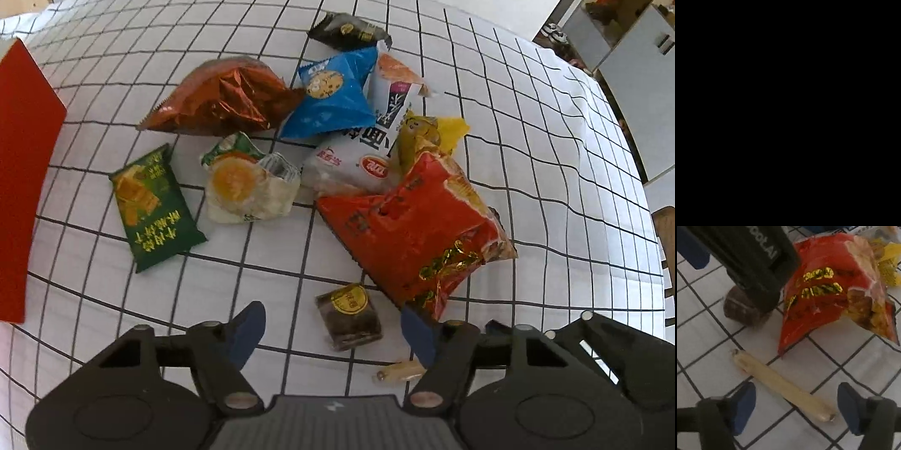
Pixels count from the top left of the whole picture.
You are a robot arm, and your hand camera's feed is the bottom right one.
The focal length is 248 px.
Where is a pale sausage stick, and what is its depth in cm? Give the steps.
Position in the image: (784, 386)
Endpoints: (732, 354), (833, 418)
Apparent size = √((833 - 732)² + (418 - 354)²) = 120 px
True size ≈ 8.7 cm
Distance = focal length × true size / apparent size = 248 × 8.7 / 120 = 18.0 cm
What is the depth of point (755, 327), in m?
0.204
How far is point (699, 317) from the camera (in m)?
0.205
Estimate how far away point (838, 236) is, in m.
0.179
